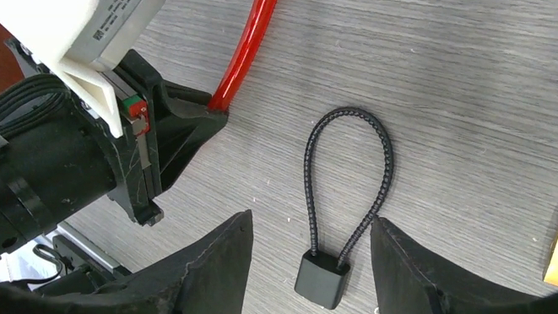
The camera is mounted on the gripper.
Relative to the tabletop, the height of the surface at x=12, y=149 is 147mm.
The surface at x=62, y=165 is 133mm above the tabletop.
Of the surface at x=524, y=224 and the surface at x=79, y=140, the surface at x=524, y=224 is lower.
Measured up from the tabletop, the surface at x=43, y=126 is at 134mm.
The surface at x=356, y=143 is 0mm above the tabletop.
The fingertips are 93mm off the tabletop.
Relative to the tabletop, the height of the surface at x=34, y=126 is 136mm.
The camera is 208mm above the tabletop.
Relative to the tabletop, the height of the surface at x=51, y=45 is 146mm.
